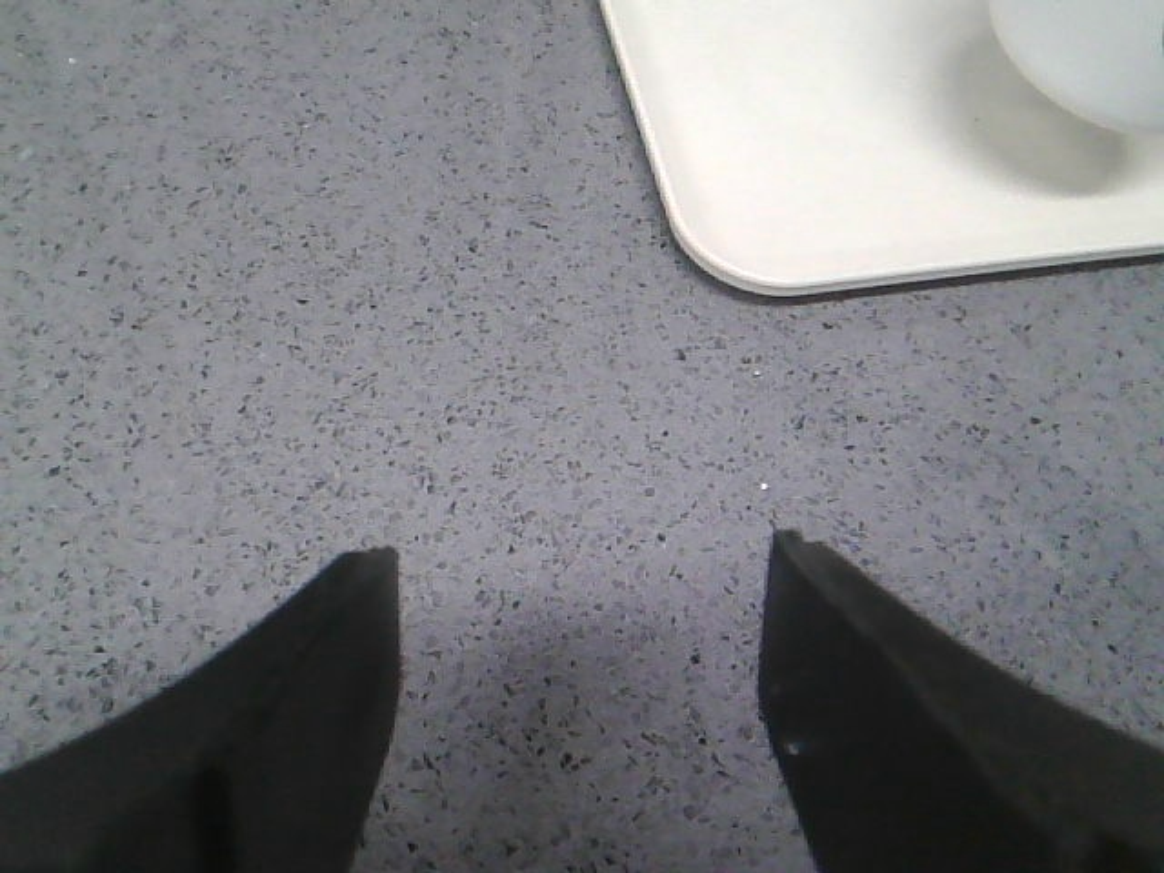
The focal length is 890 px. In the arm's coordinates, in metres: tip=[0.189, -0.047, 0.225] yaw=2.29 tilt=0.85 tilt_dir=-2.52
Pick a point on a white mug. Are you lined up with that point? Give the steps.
White mug: at (1088, 53)
Where the gripper would land if it went straight down: (508, 756)
Error right in the image ≈ 0.154 m
Error up in the image ≈ 0.193 m
Image right, in the arm's axes = (cos(yaw), sin(yaw)) = (cos(2.29), sin(2.29)) = (-0.659, 0.752)
Image up, in the arm's axes = (-sin(yaw), cos(yaw)) = (-0.752, -0.659)
Move = error right · image right + error up · image up = 0.154 · (-0.659, 0.752) + 0.193 · (-0.752, -0.659) = (-0.247, -0.011) m
Goal = tip + move = (0.189, -0.047) + (-0.247, -0.011) = (-0.058, -0.058) m
Distance to move = √((-0.247)² + (-0.011)²) = 0.247 m
Lined up (within 0.02 m)? 0.247 ≥ 0.02, so no
